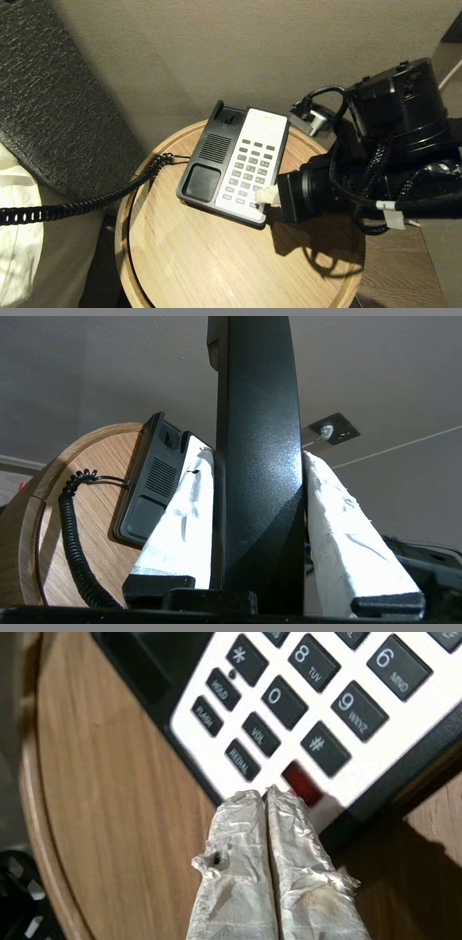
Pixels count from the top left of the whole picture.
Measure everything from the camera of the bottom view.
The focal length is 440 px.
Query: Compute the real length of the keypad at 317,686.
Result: close to 0.015 meters
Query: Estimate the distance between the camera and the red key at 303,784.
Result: The red key at 303,784 sits about 0.140 meters away.
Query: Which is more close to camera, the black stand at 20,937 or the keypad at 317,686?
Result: Closer: the keypad
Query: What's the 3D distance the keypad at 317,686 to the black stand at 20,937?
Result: About 0.518 meters, straight-line.
